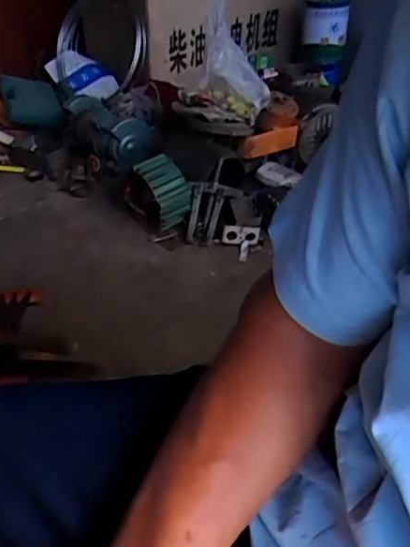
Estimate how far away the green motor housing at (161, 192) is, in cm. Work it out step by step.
Opposite edges: (133, 166), (185, 218)
Real size ~ 18.5 cm
Size in the image = sqrt((185 - 133)**2 + (218 - 166)**2) = 74 px
Focal length ~ 560 px
Distance from the camera = focal length * real size / size in the image = 560 * 18.5 / 74 = 140.0 cm
